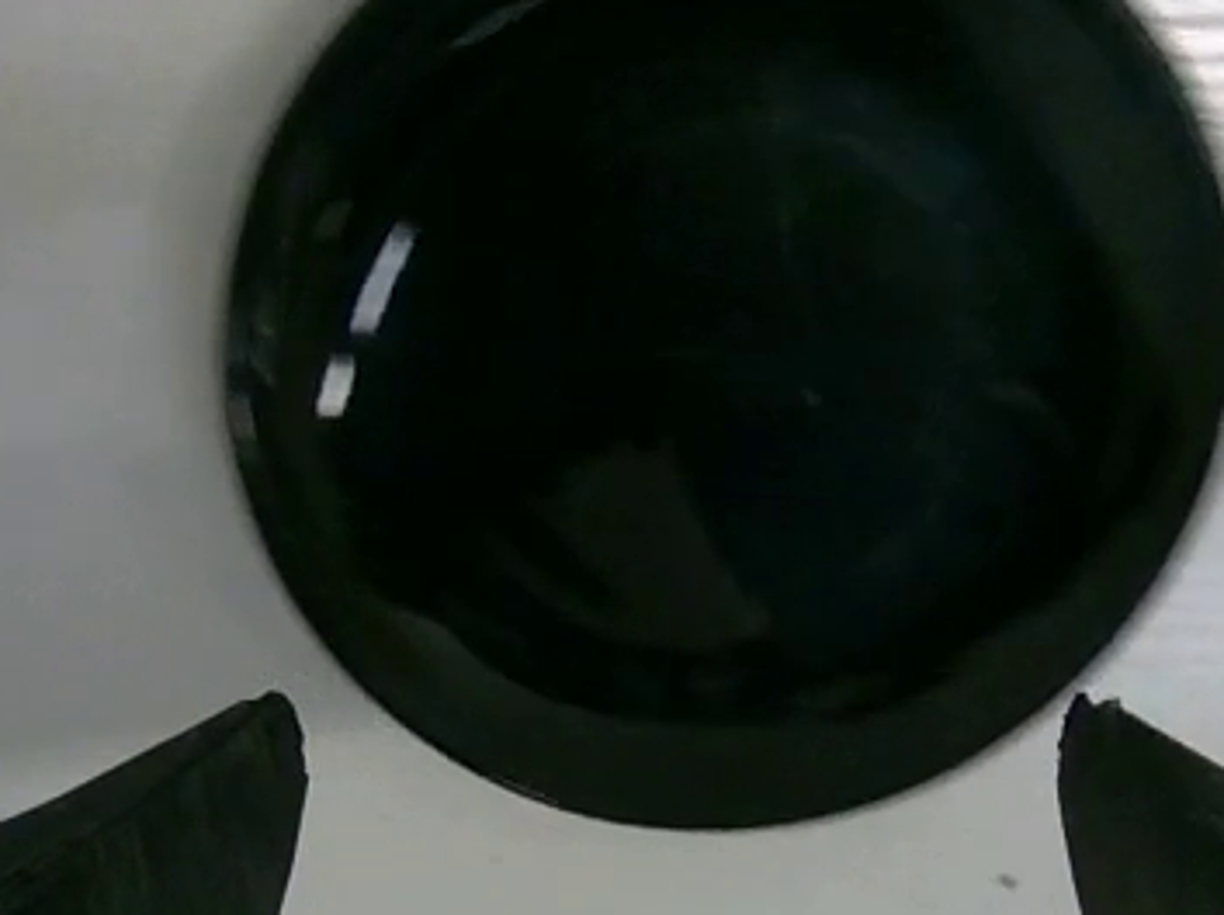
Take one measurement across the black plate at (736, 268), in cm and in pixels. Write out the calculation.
Real span ~ 14.4 cm
Edge pixels: (324, 634), (1137, 25)
Span in the image = sqrt((1137 - 324)**2 + (634 - 25)**2) = 1016 px
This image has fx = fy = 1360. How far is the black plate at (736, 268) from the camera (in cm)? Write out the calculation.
Distance = focal length * real span / span in the image = 1360 * 14.4 / 1016 = 19.3 cm
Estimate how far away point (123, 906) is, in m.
0.106
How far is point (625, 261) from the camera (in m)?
0.192
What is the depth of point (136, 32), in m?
0.181
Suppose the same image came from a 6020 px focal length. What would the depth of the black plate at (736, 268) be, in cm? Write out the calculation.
Distance = focal length * real span / span in the image = 6020 * 14.4 / 1016 = 85.3 cm
